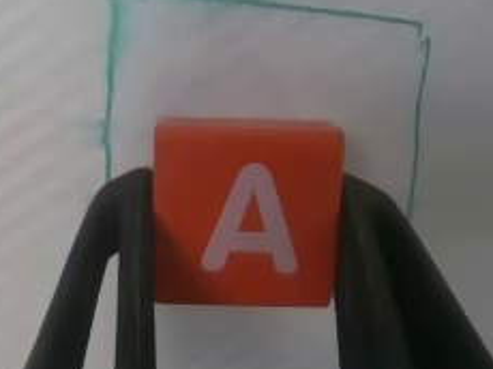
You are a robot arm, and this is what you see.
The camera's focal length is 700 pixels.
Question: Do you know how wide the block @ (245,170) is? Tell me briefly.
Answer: 2.9 cm wide.

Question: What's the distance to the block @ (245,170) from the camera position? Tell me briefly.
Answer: That's 11.0 cm.

